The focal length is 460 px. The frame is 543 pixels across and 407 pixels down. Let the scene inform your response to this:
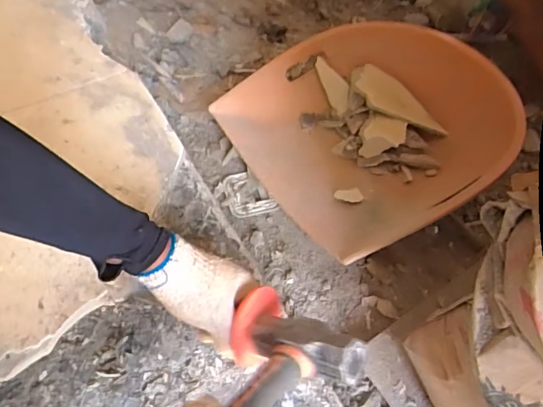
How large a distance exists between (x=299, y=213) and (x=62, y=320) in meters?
0.336

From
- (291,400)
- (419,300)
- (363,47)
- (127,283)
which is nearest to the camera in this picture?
(291,400)

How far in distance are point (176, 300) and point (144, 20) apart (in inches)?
31.06

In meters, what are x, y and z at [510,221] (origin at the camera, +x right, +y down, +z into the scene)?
(0.169, 0.013, 0.328)

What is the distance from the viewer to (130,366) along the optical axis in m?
0.496

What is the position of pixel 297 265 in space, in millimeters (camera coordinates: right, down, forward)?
(38, 88, 664)

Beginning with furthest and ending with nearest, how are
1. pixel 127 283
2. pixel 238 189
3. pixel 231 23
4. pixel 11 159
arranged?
pixel 231 23, pixel 238 189, pixel 127 283, pixel 11 159

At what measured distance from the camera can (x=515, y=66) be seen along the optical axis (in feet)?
3.395

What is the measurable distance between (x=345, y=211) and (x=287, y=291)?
0.486ft

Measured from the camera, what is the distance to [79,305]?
20.50 inches

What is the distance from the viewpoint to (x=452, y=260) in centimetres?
71.2

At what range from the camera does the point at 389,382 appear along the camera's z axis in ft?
1.792

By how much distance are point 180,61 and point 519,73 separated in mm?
746

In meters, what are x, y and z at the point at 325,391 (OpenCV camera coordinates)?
(0.057, 0.197, 0.486)

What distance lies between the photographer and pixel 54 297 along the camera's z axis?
525mm

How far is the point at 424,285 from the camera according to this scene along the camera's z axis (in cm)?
66.4

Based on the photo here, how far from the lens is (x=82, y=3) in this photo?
2.813 feet

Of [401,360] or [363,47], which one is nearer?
[401,360]

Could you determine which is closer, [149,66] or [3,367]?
[3,367]

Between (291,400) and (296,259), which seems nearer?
(291,400)

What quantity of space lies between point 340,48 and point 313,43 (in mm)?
53

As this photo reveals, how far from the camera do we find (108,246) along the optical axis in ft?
1.275

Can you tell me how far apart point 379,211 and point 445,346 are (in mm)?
250
